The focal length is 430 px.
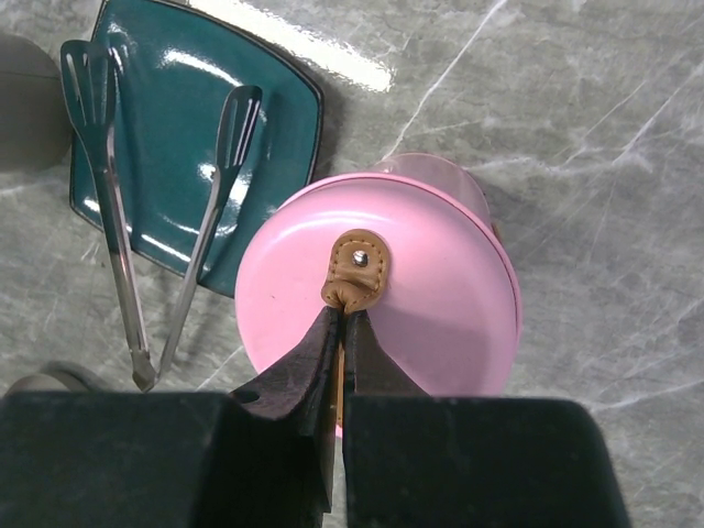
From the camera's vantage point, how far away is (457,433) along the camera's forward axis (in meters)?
0.032

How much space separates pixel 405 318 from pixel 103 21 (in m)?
0.302

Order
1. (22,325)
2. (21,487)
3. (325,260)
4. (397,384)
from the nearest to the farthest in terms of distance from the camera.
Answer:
(21,487) → (397,384) → (325,260) → (22,325)

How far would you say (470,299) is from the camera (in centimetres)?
13.9

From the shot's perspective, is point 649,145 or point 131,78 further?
point 131,78

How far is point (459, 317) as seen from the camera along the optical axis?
14.2 centimetres

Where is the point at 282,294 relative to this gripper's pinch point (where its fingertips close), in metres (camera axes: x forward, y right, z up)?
(0.007, -0.023, 0.007)

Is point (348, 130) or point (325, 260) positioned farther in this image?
point (348, 130)

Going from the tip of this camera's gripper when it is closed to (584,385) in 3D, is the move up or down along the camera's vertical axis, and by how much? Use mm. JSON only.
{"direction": "down", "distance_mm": 73}

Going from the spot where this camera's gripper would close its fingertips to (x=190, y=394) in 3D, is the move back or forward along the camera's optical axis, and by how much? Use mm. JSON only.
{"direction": "back", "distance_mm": 115}

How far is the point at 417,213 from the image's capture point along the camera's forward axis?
136mm

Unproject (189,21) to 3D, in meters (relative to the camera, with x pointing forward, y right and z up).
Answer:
(0.282, -0.112, 0.158)

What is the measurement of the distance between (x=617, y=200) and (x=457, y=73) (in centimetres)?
13.1

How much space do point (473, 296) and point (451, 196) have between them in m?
0.034

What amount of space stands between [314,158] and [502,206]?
131 millimetres

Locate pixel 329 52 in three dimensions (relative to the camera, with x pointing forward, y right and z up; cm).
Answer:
(28.7, -2.1, 14.0)

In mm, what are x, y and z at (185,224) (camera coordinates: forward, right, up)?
(334, -135, 28)

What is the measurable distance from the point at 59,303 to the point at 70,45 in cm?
24.7

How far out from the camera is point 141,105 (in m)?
0.312

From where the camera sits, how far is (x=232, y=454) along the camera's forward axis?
37 mm

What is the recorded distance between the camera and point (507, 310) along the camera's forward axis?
0.466 feet

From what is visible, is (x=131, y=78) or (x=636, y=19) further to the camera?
(x=131, y=78)

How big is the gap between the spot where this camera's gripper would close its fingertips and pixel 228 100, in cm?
17.3

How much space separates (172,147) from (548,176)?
0.267 meters

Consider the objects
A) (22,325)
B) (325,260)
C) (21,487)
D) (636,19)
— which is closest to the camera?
(21,487)

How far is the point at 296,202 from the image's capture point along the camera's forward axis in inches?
5.73

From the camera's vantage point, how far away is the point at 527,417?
33mm
